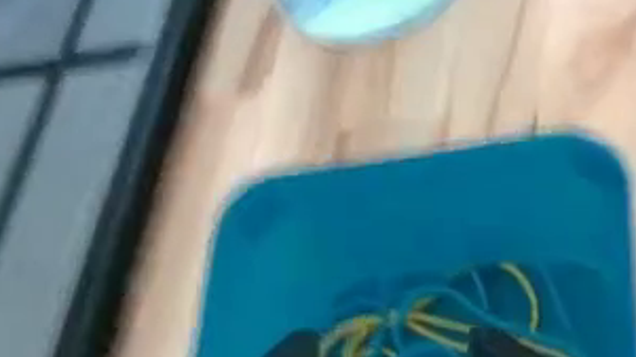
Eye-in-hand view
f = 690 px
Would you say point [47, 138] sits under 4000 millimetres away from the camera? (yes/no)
yes

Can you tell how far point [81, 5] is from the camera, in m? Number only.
2.184

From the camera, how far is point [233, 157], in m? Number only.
0.333

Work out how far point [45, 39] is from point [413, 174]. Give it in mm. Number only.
2206

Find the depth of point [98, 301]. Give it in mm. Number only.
313

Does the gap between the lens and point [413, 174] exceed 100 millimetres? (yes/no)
yes

